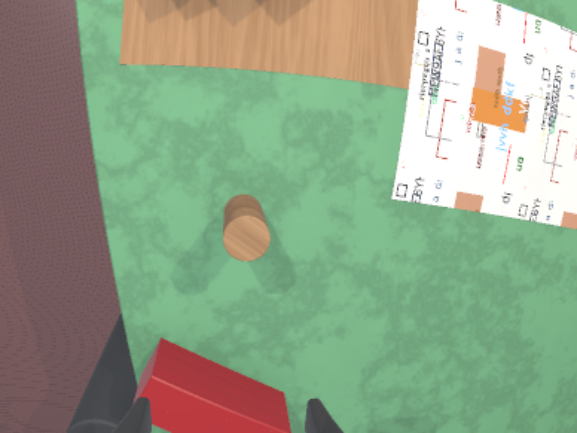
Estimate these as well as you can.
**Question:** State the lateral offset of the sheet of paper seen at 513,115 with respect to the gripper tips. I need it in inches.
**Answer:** Right 11 in

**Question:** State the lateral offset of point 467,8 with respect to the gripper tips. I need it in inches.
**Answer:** Right 9 in

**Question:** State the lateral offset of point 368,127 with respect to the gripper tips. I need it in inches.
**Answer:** Right 5 in

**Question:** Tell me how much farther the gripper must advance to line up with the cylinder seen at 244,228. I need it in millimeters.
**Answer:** Approx. 201 mm

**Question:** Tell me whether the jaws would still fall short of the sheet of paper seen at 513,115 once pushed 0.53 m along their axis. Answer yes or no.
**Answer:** No

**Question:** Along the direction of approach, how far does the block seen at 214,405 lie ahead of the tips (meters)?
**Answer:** Approx. 0.21 m

